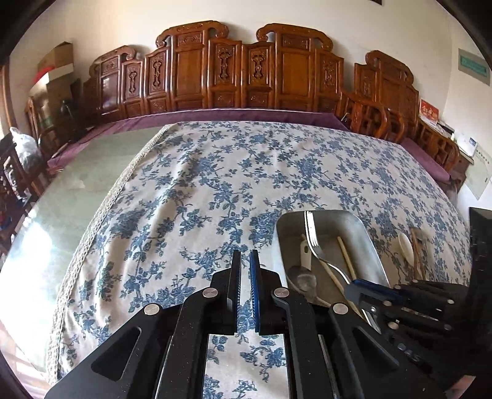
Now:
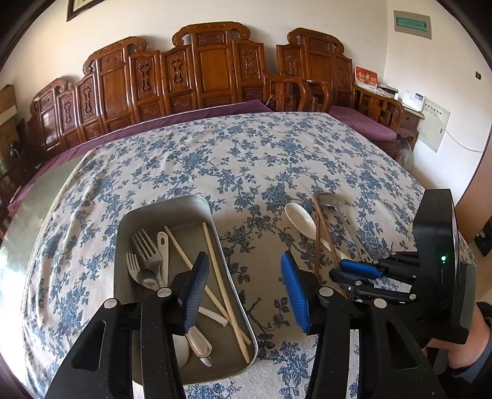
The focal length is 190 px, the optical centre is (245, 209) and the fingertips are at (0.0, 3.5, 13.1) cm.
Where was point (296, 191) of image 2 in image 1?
[397, 222]
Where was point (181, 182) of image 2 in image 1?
[304, 189]
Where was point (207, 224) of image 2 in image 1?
[342, 239]
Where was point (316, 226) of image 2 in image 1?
[414, 255]
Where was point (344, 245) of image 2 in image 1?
[427, 274]
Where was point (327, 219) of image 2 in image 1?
[418, 251]
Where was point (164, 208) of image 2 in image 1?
[315, 217]
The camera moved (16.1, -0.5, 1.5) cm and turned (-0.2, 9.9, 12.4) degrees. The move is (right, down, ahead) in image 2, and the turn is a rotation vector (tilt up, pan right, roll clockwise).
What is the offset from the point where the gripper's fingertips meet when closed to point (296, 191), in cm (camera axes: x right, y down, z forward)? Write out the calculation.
In image 1: (397, 222)
Lens distortion: too large to triangulate
Estimated depth ≈ 32.2 cm
Right of the camera ≈ 8.9 cm
Down from the camera ≈ -3.0 cm
From the fingertips = (right, down, depth) - fingertips = (8.9, -3.0, 32.2) - (0.0, 3.5, 13.1) = (8.9, -6.5, 19.1) cm
Between the fingers? no
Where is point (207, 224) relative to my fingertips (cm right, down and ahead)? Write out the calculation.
In image 1: (342, 239)
Lens distortion: too large to triangulate
Estimated depth ≈ 26.4 cm
Right of the camera ≈ -5.5 cm
Down from the camera ≈ 2.2 cm
From the fingertips = (right, down, depth) - fingertips = (-5.5, 2.2, 26.4) - (0.0, 3.5, 13.1) = (-5.5, -1.3, 13.3) cm
Between the fingers? no
